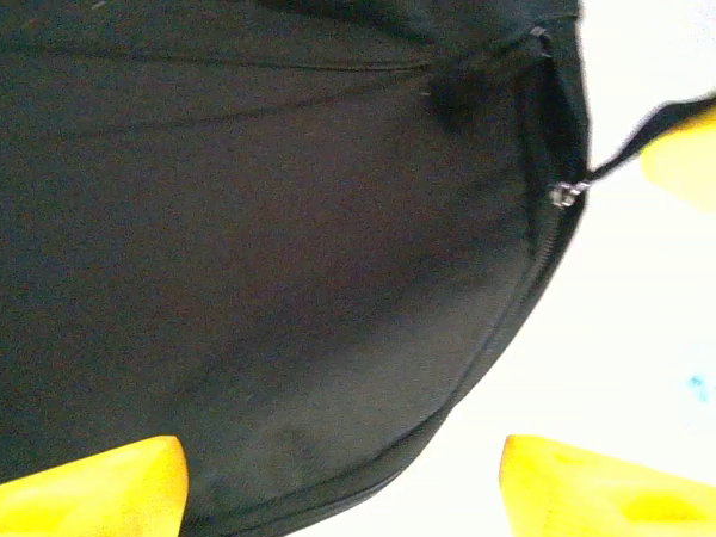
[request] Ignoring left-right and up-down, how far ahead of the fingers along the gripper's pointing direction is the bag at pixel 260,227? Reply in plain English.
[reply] For the fingertips to be even with the bag at pixel 260,227, the arm must advance 11.3 cm.
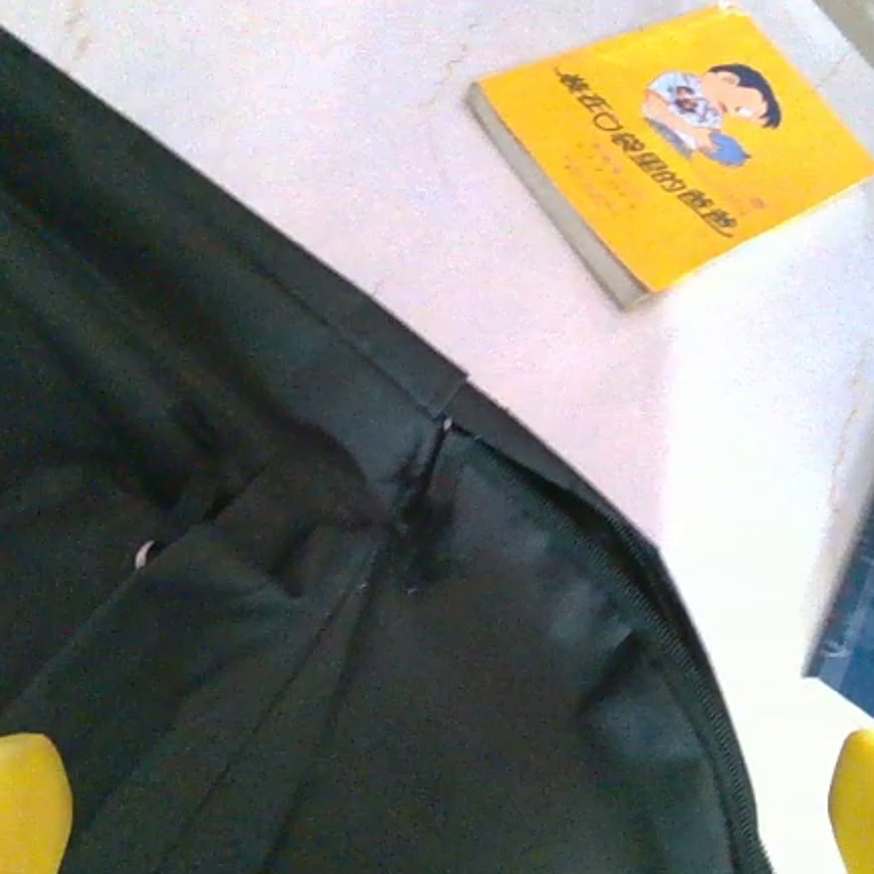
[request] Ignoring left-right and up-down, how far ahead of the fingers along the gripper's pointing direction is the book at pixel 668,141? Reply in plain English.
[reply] For the fingertips to be even with the book at pixel 668,141, the arm must advance 39.0 cm.
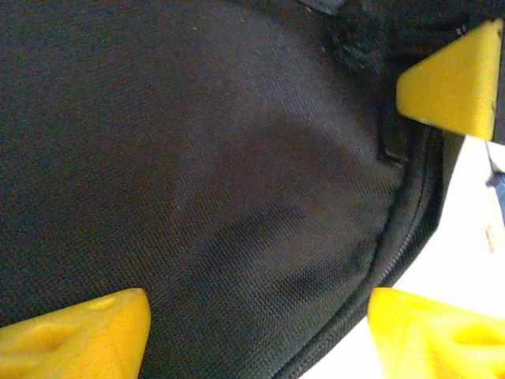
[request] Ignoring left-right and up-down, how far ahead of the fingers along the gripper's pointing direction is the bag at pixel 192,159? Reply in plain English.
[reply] For the fingertips to be even with the bag at pixel 192,159, the arm must advance 3.4 cm.
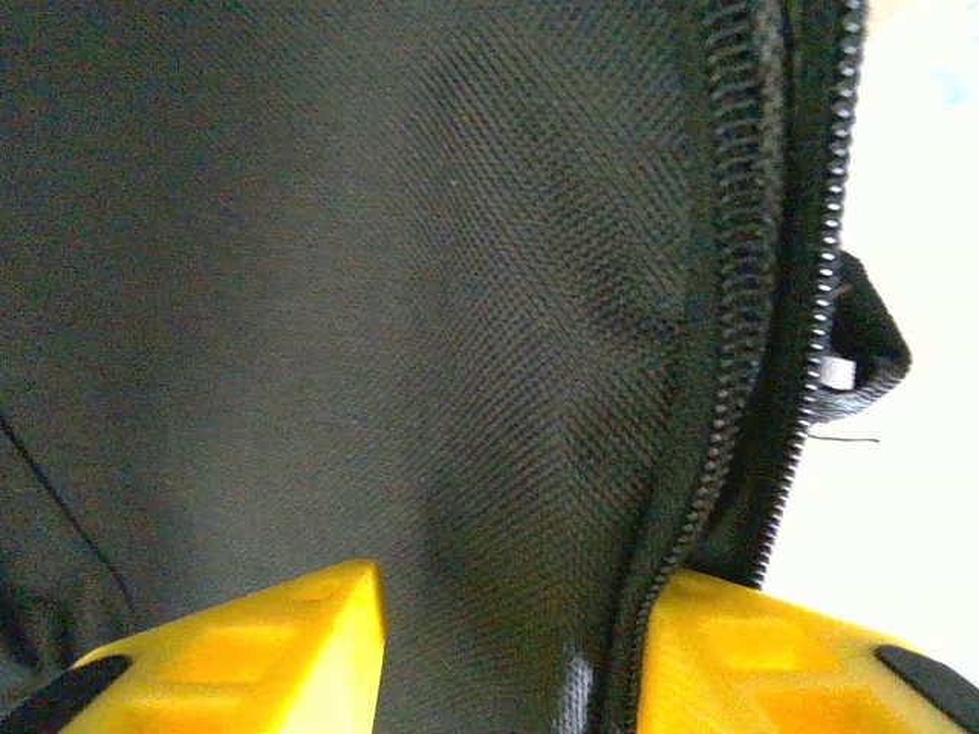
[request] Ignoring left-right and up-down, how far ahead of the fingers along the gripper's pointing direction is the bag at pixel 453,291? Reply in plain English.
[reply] For the fingertips to be even with the bag at pixel 453,291, the arm must advance 1.5 cm.
